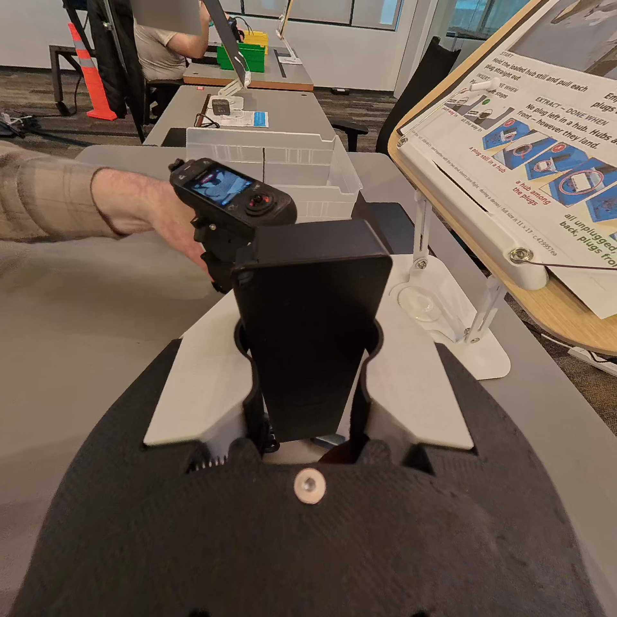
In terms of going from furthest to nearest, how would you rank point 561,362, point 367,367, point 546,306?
point 561,362
point 546,306
point 367,367

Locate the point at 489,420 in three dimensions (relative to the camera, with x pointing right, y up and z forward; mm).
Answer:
(46, -29, 66)

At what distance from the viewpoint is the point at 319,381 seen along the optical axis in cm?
11.8

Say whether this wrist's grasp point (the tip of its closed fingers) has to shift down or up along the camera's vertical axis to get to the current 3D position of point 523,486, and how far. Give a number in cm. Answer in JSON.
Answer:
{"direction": "down", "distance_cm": 5.2}

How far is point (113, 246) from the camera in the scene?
402 millimetres

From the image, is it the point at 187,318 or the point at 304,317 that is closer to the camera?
the point at 304,317

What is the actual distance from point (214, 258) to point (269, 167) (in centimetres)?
35.6

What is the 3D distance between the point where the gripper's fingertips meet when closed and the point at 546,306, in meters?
0.152

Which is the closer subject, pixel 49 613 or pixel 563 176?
pixel 49 613

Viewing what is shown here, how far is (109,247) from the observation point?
1.312ft

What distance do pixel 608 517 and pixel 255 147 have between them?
66.9 centimetres

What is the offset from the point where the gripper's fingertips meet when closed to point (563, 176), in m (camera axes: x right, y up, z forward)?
(0.175, 0.076, 0.026)

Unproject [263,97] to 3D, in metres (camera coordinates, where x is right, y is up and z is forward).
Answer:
(-0.245, 1.159, 1.424)

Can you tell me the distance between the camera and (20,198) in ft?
0.822

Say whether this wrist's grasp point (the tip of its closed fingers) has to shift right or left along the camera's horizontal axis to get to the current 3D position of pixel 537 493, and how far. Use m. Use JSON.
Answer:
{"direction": "right", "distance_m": 0.046}

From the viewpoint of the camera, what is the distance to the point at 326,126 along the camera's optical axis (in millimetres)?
1199

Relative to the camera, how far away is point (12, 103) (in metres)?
2.827

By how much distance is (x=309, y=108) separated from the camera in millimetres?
1360

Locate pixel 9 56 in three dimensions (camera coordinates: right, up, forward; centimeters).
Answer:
(-389.2, 327.4, 336.6)

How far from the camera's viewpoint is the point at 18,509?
203mm

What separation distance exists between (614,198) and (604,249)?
0.036 m

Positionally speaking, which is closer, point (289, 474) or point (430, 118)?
point (289, 474)

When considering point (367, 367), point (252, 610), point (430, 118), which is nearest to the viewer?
point (252, 610)

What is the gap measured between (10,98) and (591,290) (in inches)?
199.48

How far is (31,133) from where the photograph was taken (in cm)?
243.7

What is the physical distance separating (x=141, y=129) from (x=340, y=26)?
12.651 ft

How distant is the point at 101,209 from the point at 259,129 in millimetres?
1080
